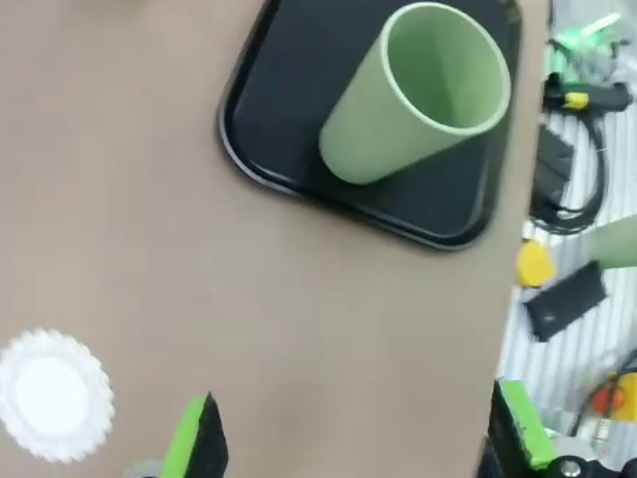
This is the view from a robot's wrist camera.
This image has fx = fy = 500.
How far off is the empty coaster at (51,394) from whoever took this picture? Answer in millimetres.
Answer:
Close to 303 mm.
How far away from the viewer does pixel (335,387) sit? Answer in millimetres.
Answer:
Looks like 370 mm.
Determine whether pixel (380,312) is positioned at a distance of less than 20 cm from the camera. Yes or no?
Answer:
no
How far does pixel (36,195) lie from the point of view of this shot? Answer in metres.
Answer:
It's about 0.325 m away.
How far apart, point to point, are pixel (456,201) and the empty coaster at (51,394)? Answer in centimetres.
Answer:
It comes to 36.4 cm.
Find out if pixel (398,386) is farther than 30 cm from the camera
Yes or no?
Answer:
yes
